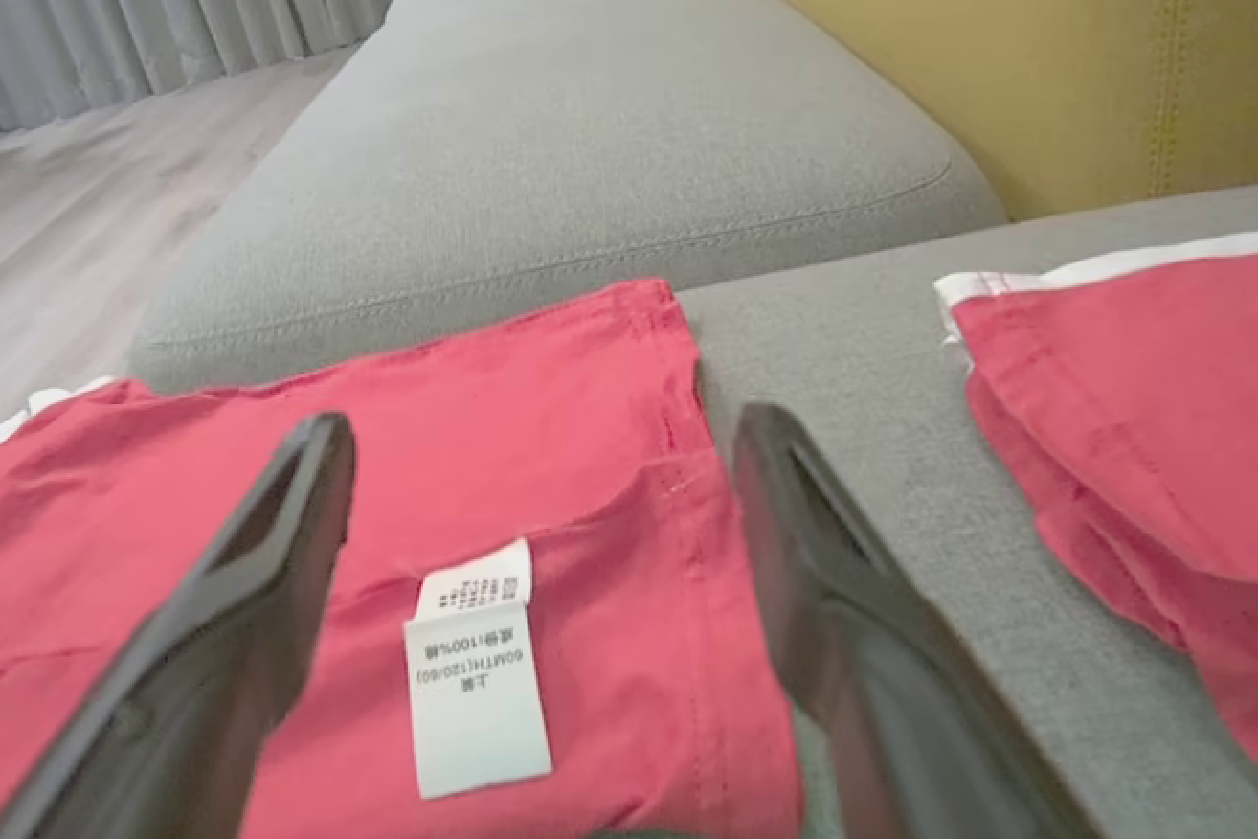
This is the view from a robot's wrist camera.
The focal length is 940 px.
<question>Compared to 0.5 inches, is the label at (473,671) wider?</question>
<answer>Yes.</answer>
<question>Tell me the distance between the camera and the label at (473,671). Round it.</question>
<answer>Approximately 8 inches.</answer>
